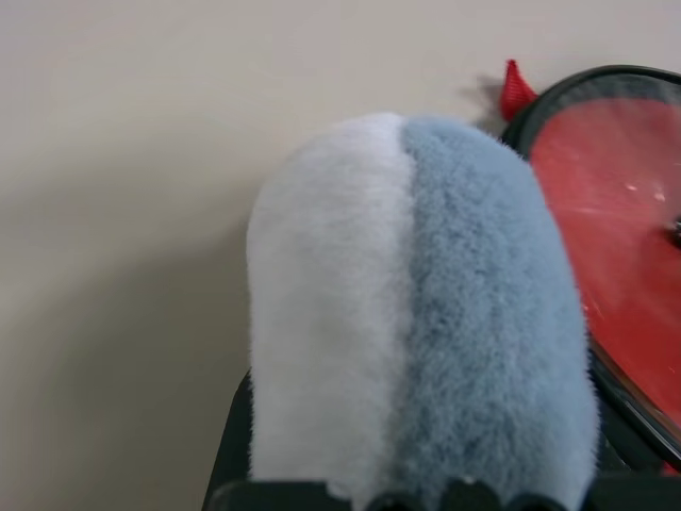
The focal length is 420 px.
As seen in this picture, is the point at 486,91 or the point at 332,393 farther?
the point at 486,91

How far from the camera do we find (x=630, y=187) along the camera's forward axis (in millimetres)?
137

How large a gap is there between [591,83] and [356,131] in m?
0.119

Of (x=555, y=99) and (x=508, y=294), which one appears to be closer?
(x=508, y=294)

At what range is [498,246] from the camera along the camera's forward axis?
0.178ft

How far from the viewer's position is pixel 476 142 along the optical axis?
0.064 meters

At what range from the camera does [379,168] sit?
59 mm

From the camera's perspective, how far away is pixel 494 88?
18.1 cm

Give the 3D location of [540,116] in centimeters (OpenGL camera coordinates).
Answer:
(6.5, 4.6, -13.6)

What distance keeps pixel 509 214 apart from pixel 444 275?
1.4 centimetres

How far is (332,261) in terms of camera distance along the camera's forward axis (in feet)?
0.179

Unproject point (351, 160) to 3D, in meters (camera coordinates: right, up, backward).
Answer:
(0.002, 0.014, -0.061)

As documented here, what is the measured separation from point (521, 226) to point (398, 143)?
21 millimetres

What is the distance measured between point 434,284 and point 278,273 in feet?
0.071

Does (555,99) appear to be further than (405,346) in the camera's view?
Yes

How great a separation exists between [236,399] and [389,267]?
33mm

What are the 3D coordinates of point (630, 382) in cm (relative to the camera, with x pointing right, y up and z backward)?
(6.8, -2.9, -9.7)

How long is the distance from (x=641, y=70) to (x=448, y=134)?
12.5 cm

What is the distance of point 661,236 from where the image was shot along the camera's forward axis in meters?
0.132

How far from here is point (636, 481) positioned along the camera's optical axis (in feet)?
0.144

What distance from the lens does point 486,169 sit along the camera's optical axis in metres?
0.061
